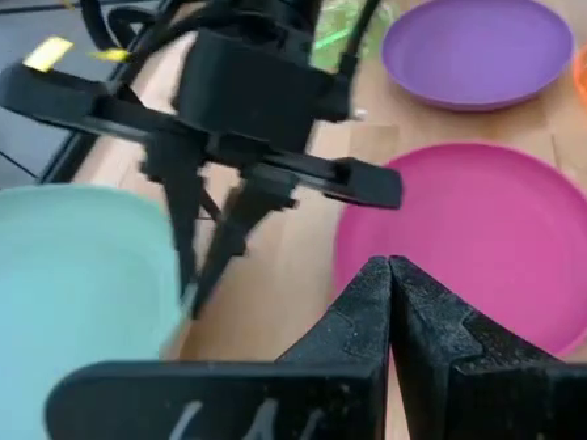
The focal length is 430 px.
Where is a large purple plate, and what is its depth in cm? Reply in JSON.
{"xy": [476, 49], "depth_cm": 47.4}
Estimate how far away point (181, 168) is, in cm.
18.9
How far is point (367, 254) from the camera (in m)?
0.33
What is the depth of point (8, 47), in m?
2.65
